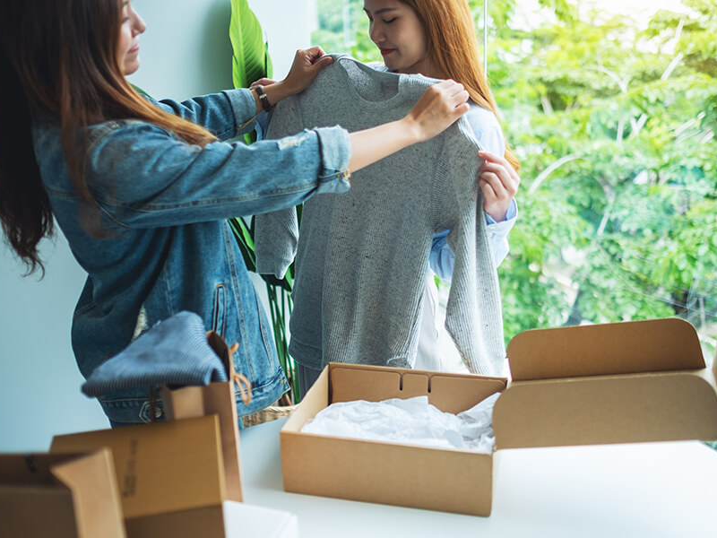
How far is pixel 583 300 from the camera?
3363mm

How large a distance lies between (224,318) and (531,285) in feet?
8.93

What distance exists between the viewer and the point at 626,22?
9.68ft

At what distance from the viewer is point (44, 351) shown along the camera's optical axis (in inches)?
79.6

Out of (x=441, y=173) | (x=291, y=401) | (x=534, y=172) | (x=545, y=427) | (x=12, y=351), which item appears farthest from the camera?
(x=534, y=172)

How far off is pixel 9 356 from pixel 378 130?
1.54m

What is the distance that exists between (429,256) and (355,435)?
1.83 ft

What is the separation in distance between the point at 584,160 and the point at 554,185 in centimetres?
23

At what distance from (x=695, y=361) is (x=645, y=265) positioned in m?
2.25

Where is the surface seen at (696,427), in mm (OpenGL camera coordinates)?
(503, -235, -888)

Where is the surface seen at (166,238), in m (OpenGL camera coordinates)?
(-0.36, 0.06, -1.12)

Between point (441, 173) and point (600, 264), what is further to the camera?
point (600, 264)

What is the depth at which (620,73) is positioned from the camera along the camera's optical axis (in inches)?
120

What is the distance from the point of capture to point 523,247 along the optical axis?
3510 mm

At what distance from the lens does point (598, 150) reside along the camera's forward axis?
10.5ft

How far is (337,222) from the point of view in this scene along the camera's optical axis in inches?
58.5

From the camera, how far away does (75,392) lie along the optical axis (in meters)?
2.10

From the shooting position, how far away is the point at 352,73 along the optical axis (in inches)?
59.8

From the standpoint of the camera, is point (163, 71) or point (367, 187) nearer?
point (367, 187)

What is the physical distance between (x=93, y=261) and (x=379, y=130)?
0.58m

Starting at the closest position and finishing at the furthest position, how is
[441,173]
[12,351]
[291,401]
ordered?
[441,173], [12,351], [291,401]

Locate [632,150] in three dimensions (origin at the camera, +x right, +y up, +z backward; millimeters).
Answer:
(1397, 606, -3048)

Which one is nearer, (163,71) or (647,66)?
(163,71)
